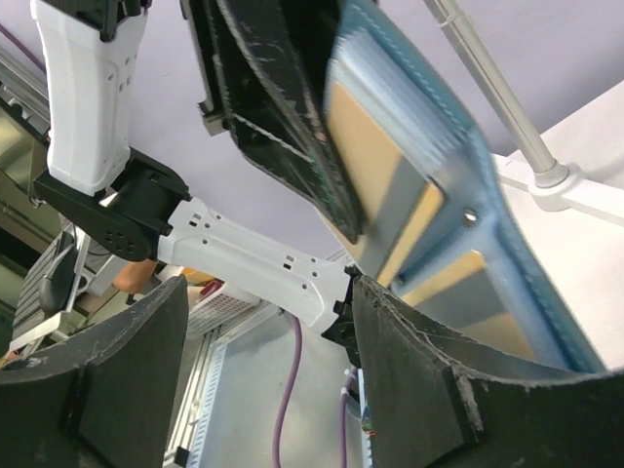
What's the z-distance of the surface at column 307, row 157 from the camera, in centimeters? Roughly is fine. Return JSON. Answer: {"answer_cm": 17}
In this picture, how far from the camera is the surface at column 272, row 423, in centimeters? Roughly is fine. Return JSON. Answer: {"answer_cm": 63}
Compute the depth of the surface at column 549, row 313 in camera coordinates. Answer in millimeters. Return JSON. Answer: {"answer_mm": 111}
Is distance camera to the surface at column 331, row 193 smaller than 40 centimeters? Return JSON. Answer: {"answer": true}
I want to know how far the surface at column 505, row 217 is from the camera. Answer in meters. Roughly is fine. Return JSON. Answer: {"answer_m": 0.11}
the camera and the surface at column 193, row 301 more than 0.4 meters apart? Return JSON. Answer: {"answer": true}
